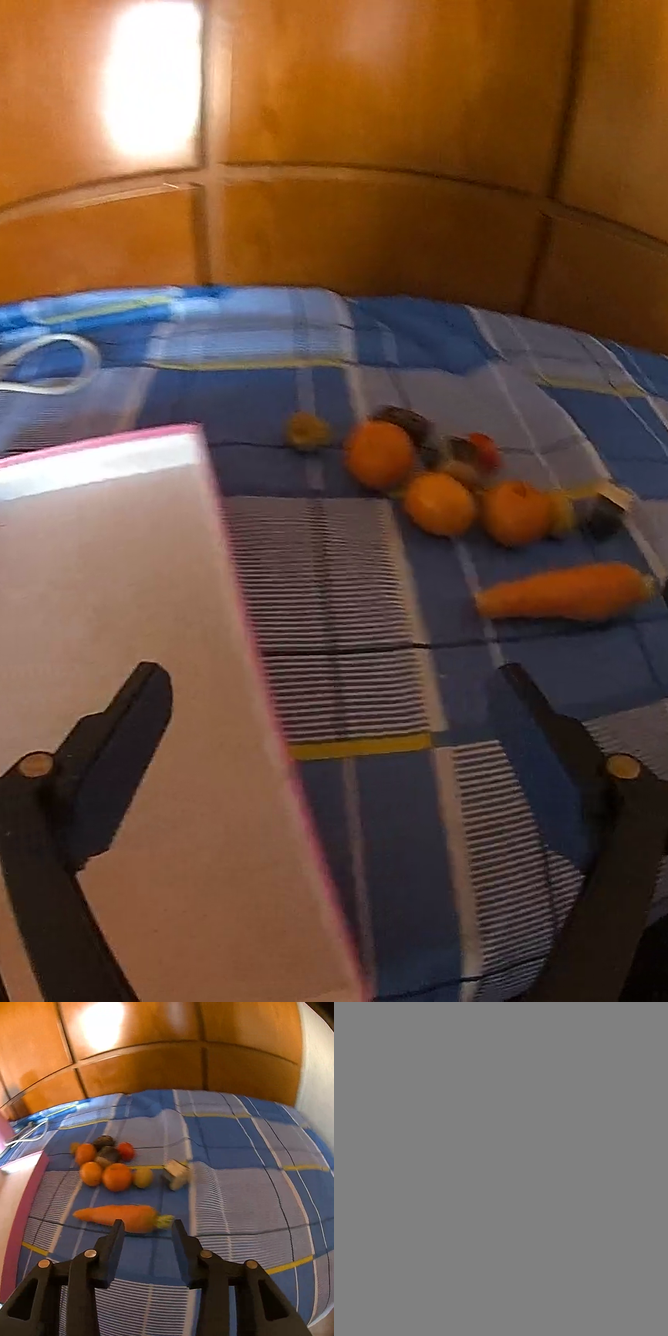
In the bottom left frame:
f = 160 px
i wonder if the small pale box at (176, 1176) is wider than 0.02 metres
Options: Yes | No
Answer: Yes
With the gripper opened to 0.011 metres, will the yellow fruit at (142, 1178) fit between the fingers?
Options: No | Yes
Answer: No
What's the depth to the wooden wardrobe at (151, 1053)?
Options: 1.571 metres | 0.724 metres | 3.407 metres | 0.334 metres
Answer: 0.334 metres
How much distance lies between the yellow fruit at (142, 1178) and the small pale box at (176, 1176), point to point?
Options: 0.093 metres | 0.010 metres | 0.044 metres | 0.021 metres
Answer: 0.044 metres
